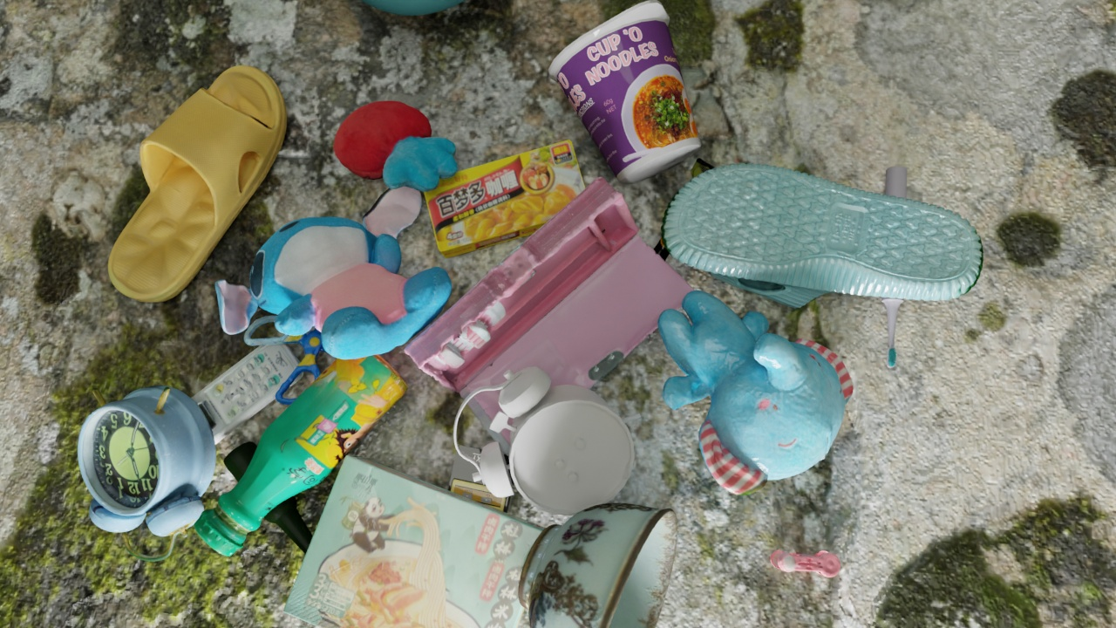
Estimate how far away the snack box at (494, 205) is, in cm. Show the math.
Edges: (431, 221), (582, 177)
Physical size across the line of sight ≈ 15.3 cm
Size in pixels = √((582 - 431)² + (221 - 177)²) = 157 px
Focal length ≈ 800 px
Depth = focal length · physical size / size in pixels = 800 · 15.3 / 157 = 78.0 cm
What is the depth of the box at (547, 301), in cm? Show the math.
Edges: (425, 373), (622, 196)
Physical size across the line of sight ≈ 23.4 cm
Size in pixels = √((622 - 425)² + (373 - 196)²) = 265 px
Depth = focal length · physical size / size in pixels = 800 · 23.4 / 265 = 70.6 cm
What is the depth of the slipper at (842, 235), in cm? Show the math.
Edges: (667, 207), (974, 284)
Physical size across the line of sight ≈ 28.5 cm
Size in pixels = √((974 - 667)² + (284 - 207)²) = 317 px
Depth = focal length · physical size / size in pixels = 800 · 28.5 / 317 = 71.9 cm
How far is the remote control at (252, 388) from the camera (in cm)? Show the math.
Edges: (207, 418), (293, 352)
Physical size across the line of sight ≈ 10.4 cm
Size in pixels = √((293 - 207)² + (418 - 352)²) = 108 px
Depth = focal length · physical size / size in pixels = 800 · 10.4 / 108 = 77.0 cm
